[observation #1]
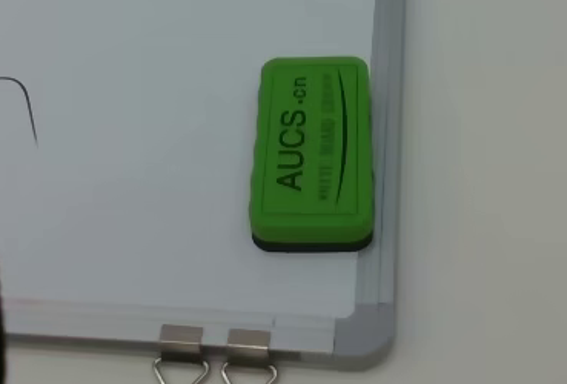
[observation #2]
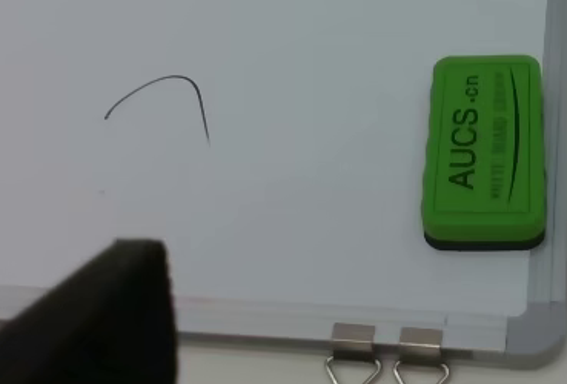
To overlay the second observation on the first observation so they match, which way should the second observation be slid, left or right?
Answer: left
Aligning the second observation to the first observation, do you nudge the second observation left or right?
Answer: left
